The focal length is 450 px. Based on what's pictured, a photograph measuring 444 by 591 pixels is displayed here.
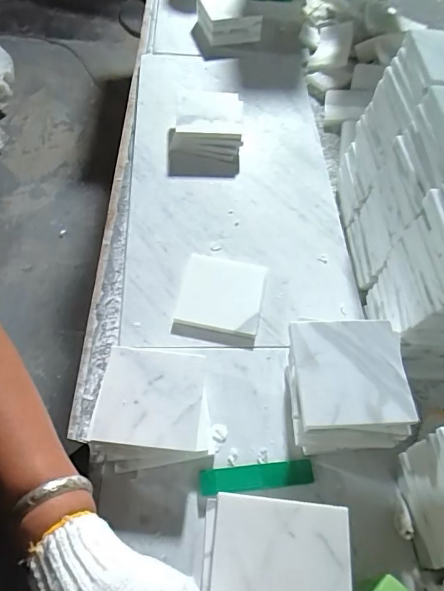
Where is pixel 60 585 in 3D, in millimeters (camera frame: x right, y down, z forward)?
(-91, 163, 251)

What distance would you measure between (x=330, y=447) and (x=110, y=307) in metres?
0.312

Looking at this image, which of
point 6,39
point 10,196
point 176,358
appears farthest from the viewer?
point 6,39

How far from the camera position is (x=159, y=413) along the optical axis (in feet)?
1.473

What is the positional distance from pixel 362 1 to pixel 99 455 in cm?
87.5

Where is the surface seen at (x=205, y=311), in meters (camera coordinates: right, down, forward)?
(-0.021, 0.020, 0.552)

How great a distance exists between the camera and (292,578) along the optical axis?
1.029 feet

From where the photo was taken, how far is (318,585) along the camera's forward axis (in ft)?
1.032

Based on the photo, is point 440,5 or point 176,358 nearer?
point 176,358

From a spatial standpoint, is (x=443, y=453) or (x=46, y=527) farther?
(x=443, y=453)

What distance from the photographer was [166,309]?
22.07 inches

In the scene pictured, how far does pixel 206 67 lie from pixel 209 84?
0.065m

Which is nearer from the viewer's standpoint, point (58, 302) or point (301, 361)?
point (301, 361)

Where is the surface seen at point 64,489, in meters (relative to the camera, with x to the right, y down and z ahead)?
(-0.103, 0.127, 0.291)

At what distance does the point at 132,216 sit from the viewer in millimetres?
653

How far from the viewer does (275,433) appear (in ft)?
1.582

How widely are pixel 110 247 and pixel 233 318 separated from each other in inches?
8.40

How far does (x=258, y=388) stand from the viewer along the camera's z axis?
51.4 centimetres

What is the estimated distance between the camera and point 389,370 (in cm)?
41.0

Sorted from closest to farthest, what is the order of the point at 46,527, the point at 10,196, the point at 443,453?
the point at 46,527
the point at 443,453
the point at 10,196

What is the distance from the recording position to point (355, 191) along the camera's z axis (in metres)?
0.616

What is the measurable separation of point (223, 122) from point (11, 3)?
5.719 feet

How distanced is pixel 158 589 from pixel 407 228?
1.307 feet
